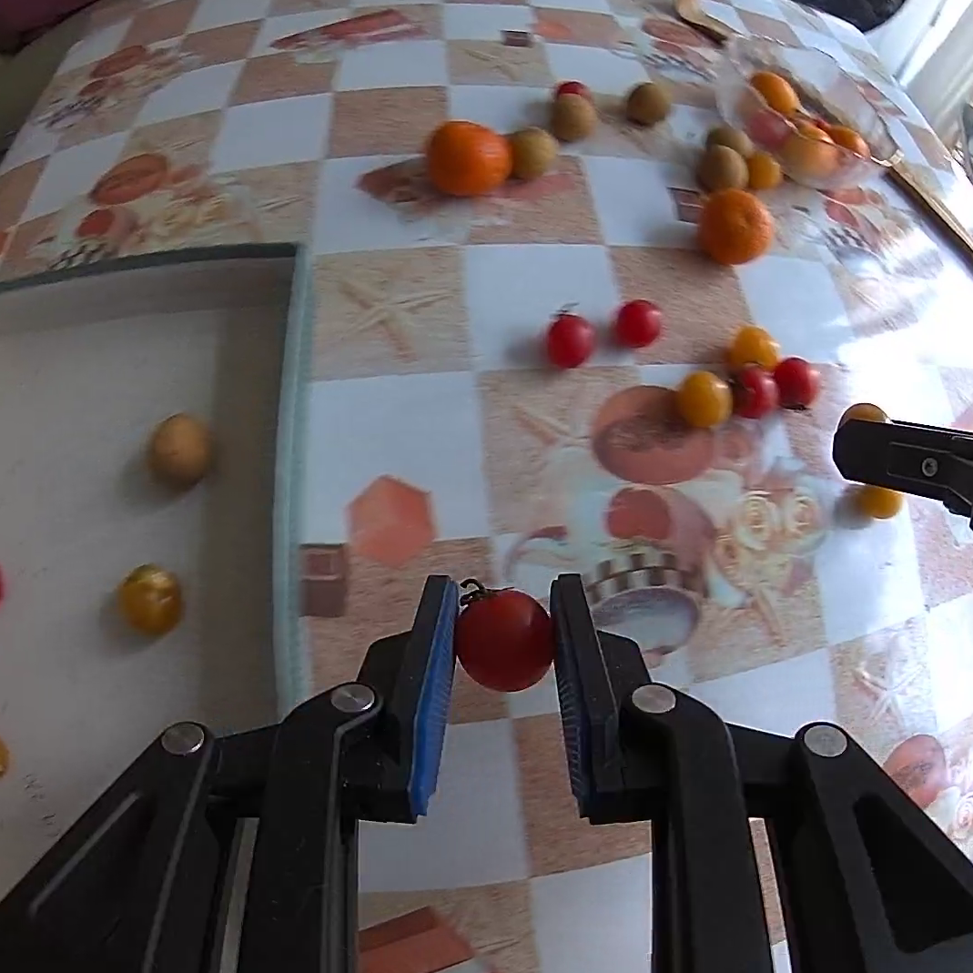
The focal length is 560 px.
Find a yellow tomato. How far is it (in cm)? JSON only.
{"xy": [704, 398], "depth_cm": 20.2}
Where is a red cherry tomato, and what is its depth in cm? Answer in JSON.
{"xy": [501, 632], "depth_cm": 10.8}
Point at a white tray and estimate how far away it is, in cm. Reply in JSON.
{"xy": [42, 386], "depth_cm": 18.4}
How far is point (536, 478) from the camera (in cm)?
20.1
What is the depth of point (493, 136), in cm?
22.3
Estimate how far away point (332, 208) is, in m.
0.234
